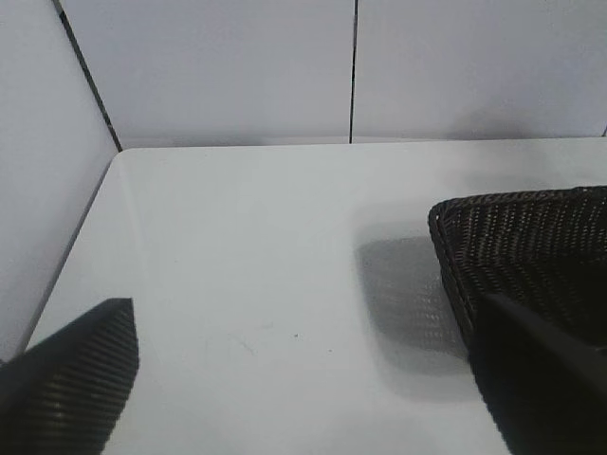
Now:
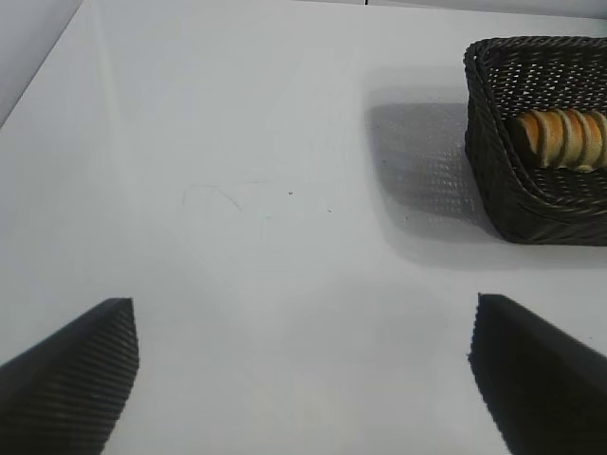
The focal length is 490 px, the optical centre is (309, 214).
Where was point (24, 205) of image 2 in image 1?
hidden
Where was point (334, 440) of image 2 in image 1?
out of view
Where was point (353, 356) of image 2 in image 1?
out of view
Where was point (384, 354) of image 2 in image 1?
out of view
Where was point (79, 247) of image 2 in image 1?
hidden
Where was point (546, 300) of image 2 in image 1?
hidden
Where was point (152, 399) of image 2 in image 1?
out of view
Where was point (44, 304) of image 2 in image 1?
hidden
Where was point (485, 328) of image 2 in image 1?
on the gripper
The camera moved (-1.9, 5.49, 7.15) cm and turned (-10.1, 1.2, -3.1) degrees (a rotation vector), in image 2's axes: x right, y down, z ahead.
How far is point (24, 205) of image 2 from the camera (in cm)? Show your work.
Match in image 1: hidden, so can't triangulate
Estimated depth ≈ 47.1 cm
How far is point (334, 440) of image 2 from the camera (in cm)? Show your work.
Match in image 1: out of view, so can't triangulate
Estimated depth ≈ 35.0 cm
